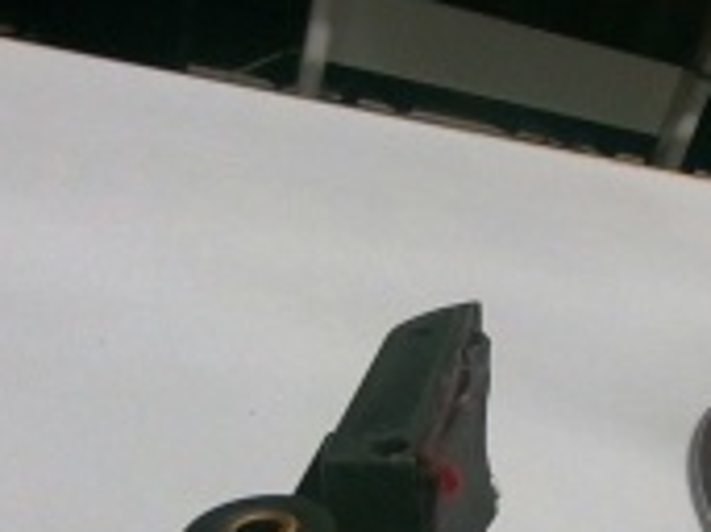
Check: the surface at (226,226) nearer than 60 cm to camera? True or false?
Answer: True.
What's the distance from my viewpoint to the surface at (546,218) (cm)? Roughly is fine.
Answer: Roughly 33 cm from the viewpoint.
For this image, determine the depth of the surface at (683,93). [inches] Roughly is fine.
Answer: Somewhere near 67 in.
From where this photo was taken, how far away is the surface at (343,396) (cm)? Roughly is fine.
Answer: Its depth is about 21 cm.
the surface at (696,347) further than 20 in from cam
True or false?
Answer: False.
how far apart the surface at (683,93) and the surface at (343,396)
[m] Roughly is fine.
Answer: About 1.67 m apart.
